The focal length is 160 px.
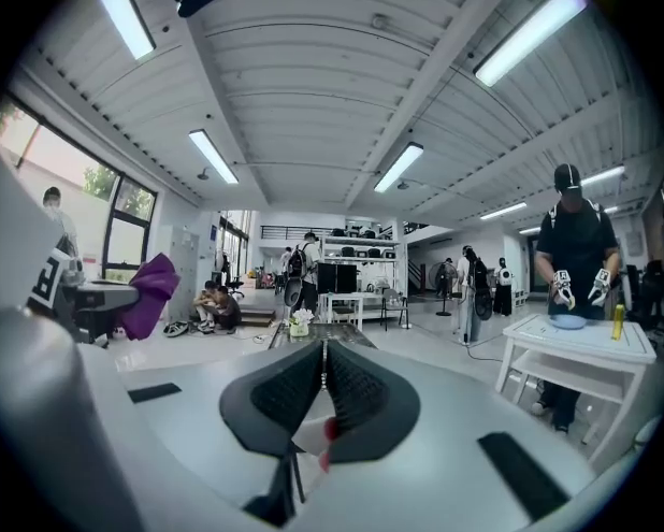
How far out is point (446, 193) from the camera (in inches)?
117.42

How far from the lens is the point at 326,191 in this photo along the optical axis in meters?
3.486

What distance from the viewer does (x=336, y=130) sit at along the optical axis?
173.8 centimetres

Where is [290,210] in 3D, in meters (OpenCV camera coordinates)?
(-1.032, -1.396, 3.857)

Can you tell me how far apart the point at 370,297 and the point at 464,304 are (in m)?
1.761

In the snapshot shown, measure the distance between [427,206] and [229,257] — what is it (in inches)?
234.73

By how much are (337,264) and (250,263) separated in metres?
3.296

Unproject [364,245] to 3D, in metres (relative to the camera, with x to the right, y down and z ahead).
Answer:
(0.791, -0.491, 3.856)

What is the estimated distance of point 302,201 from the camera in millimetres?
3868

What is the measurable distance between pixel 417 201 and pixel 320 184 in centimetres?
245.4

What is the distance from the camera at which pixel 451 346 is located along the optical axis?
6.823 feet

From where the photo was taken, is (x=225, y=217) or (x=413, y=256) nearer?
(x=225, y=217)

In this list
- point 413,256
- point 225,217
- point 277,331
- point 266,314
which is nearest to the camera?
point 277,331

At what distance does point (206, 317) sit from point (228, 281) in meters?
2.293

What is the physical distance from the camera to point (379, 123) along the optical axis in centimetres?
156.5

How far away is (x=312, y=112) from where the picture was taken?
1.440m

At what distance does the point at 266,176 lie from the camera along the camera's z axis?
2.779 meters

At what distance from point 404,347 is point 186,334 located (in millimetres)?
3543

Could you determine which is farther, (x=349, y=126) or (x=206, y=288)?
(x=206, y=288)

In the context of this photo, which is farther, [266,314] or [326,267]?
[266,314]

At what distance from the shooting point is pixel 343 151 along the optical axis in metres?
2.146

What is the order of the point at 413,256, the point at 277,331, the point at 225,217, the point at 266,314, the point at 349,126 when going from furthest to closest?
the point at 413,256 > the point at 225,217 > the point at 266,314 > the point at 349,126 > the point at 277,331

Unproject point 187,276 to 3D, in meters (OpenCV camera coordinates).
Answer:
(-3.041, 0.245, 2.744)
